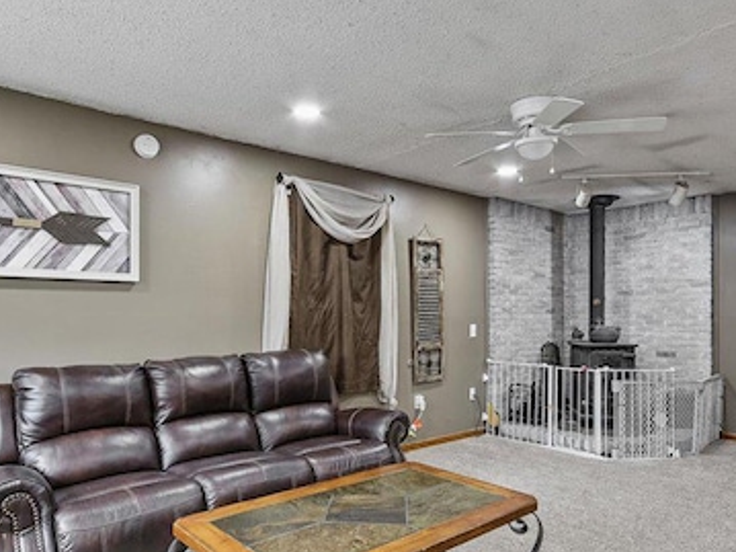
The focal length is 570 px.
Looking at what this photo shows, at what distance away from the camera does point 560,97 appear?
128 inches

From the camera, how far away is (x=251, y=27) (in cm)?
256

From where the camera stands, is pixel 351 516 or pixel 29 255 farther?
pixel 29 255

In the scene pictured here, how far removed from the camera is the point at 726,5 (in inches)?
91.8

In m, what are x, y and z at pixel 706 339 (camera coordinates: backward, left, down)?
(-5.85, -3.52, 0.68)

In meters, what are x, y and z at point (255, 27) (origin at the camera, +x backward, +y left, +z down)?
(-2.56, 0.49, -1.08)

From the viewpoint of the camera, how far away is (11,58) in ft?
9.42

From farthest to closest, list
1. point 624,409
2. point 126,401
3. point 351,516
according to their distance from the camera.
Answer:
point 624,409
point 126,401
point 351,516

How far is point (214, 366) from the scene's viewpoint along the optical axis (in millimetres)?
3487

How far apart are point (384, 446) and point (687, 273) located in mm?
4333

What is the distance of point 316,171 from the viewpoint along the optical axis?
473cm

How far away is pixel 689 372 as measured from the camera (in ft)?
19.4

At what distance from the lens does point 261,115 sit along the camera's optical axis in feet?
12.1

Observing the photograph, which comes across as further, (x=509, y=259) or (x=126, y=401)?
(x=509, y=259)

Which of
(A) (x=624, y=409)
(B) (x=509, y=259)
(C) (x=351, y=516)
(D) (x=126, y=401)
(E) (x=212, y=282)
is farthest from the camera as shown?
(B) (x=509, y=259)

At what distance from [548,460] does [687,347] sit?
7.83ft

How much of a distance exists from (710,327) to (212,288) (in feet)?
16.4

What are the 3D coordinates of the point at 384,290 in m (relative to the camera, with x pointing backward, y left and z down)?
(-4.96, -0.15, 0.14)

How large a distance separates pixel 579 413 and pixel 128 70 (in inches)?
185

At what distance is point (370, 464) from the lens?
3.29 meters

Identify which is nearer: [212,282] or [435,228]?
[212,282]

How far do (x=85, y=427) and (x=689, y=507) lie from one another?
3.69 meters

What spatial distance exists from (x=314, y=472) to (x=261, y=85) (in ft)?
7.04
